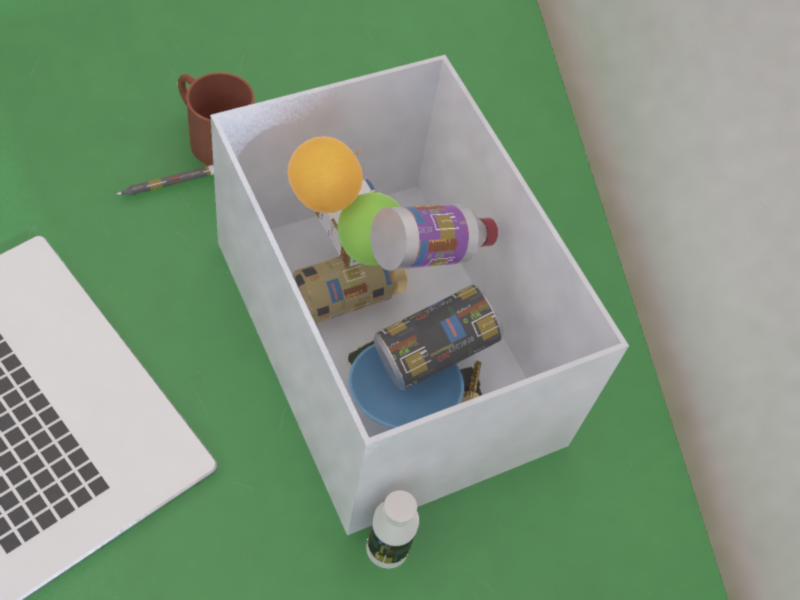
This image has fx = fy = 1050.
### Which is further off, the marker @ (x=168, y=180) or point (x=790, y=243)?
The marker @ (x=168, y=180).

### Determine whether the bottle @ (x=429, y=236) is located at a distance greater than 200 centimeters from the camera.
Nope.

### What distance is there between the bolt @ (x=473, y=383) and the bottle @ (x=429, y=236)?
20.0 centimeters.

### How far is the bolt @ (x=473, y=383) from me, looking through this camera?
113.0 centimeters.

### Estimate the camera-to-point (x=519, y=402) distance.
94.3 centimeters.

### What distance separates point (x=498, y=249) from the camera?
112.8 centimeters.

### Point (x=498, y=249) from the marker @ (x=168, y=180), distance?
40.8 centimeters.

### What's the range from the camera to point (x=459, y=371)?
110.2 centimeters.

